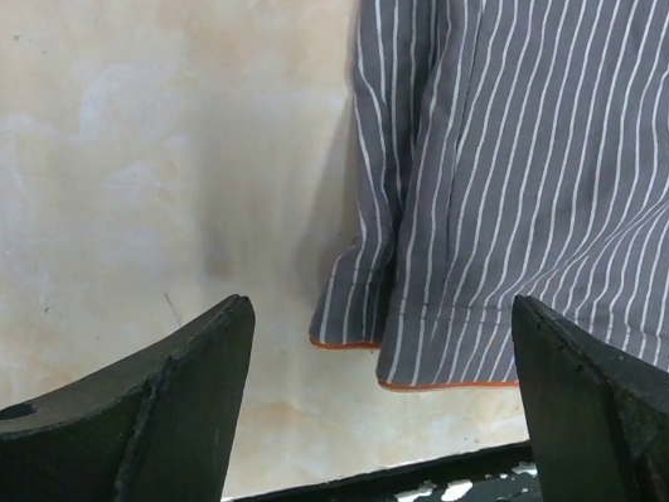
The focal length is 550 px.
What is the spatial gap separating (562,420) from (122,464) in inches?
3.13

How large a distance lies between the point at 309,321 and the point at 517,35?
4.57 inches

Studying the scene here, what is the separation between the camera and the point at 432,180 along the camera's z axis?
0.553 ft

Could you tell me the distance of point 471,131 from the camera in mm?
175

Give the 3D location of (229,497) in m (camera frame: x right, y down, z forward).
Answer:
(-0.033, 0.078, 0.176)

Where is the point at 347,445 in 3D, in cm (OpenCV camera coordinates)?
(0.5, 6.5, 18.2)

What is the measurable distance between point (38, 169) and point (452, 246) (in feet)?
0.392

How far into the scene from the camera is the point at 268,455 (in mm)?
176

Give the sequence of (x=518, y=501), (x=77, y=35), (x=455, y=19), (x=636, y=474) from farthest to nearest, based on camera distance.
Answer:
(x=518, y=501), (x=455, y=19), (x=77, y=35), (x=636, y=474)

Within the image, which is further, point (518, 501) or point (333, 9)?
point (518, 501)

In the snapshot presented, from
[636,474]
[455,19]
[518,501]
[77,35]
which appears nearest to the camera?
[636,474]

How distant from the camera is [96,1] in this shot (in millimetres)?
147

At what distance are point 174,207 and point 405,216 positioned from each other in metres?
0.068

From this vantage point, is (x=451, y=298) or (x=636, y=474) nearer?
(x=636, y=474)

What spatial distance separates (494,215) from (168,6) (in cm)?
11.6

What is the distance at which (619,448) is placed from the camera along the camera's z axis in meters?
0.079

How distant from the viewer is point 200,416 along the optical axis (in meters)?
0.111

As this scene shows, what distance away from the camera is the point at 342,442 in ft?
0.597

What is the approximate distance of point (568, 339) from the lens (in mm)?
107

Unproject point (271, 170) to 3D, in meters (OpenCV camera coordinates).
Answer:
(-0.018, -0.024, 0.164)

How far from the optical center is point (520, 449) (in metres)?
0.200

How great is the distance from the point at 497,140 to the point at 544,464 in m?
0.104

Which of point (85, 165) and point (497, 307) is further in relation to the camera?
point (497, 307)
